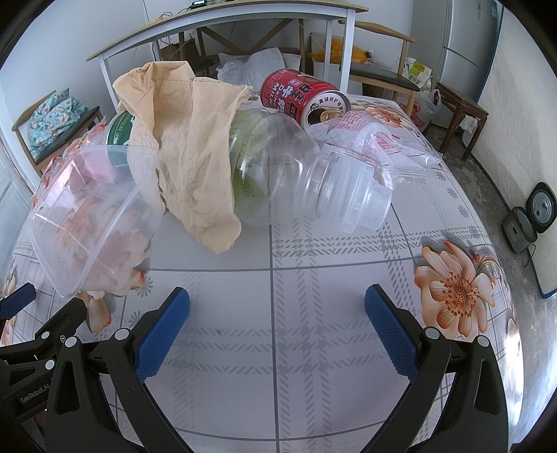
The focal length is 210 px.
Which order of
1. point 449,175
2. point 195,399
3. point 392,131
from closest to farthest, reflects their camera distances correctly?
point 195,399 < point 449,175 < point 392,131

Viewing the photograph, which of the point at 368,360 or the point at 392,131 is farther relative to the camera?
the point at 392,131

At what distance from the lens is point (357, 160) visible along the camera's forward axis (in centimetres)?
9.6

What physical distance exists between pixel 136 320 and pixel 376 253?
16.0 centimetres

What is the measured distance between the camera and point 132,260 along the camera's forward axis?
4.88 inches

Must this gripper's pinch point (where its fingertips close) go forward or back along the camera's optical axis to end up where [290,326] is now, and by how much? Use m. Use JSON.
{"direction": "back", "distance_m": 0.023}

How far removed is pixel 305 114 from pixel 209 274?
155 mm

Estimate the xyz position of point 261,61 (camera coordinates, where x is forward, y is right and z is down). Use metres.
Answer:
(1.005, -0.097, -1.015)

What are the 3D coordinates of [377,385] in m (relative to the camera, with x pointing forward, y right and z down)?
(0.083, 0.053, 0.082)

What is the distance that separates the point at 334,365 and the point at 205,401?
0.230 feet

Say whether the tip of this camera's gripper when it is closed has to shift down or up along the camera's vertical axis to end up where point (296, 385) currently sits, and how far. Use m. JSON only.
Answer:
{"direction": "down", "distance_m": 0.041}

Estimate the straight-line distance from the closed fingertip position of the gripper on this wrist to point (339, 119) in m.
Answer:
0.127

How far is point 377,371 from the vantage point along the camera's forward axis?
87mm

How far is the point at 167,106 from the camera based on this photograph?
0.339ft

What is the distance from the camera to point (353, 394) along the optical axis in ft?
0.266

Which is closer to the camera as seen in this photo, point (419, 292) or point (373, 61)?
point (419, 292)

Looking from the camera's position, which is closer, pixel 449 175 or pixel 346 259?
pixel 346 259

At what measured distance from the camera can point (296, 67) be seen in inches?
41.10

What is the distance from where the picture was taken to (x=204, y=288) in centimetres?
12.0

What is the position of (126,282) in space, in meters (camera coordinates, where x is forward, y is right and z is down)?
(0.119, -0.104, 0.036)

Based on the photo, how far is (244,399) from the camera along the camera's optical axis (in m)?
0.083

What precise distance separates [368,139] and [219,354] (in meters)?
0.155

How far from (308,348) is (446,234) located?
0.138 metres

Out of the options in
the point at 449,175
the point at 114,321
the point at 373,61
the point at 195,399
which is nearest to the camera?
the point at 195,399

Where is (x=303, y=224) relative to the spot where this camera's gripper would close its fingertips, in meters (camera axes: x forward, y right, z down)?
(0.016, 0.016, -0.040)

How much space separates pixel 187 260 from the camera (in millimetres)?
131

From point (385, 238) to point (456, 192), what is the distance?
4.75 inches
